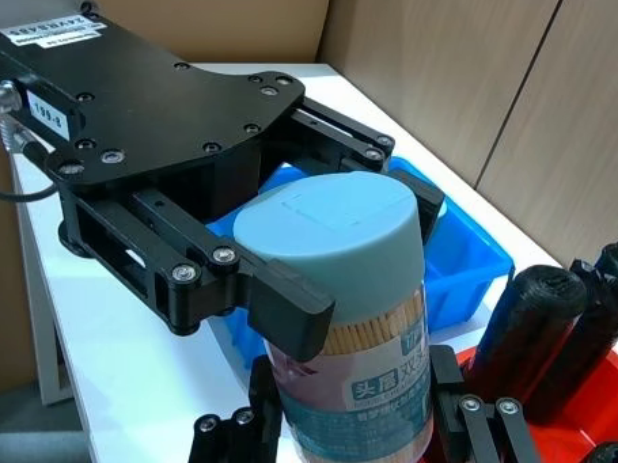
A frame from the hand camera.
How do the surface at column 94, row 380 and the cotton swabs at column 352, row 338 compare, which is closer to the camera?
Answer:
cotton swabs at column 352, row 338
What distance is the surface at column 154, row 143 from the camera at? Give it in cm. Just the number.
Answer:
14.5
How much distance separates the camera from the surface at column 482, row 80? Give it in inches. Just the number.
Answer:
24.9
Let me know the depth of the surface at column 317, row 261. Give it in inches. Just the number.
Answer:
4.6
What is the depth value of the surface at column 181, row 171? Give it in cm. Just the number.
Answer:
14.4
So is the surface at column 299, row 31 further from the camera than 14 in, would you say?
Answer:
yes
